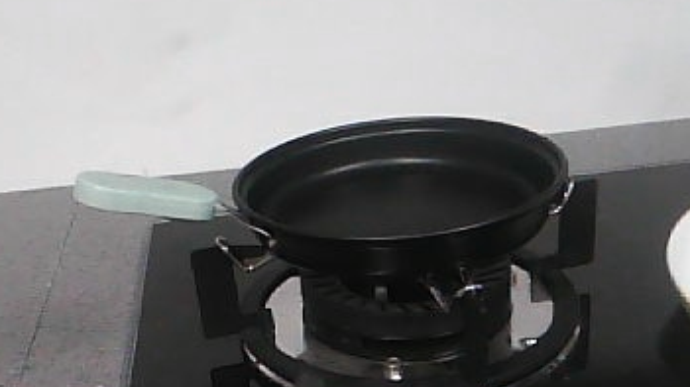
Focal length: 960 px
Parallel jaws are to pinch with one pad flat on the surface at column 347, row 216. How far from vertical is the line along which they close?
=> 10°.
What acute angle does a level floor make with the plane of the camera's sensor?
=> 67°.
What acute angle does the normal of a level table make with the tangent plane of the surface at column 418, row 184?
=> 70°.
